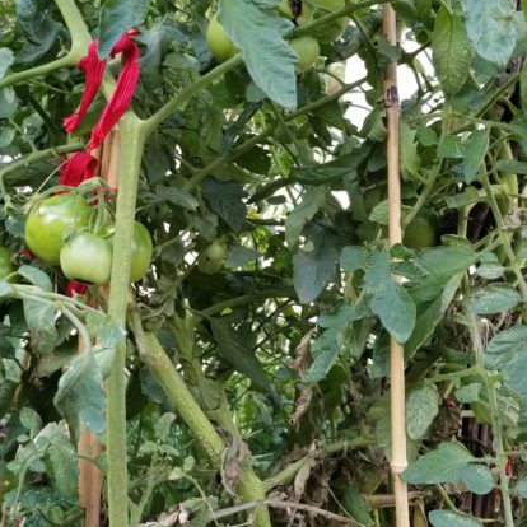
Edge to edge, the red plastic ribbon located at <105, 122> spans 3 centimeters.
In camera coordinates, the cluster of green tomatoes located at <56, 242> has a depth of 103 centimeters.
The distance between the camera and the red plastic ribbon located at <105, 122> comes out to 101 centimeters.
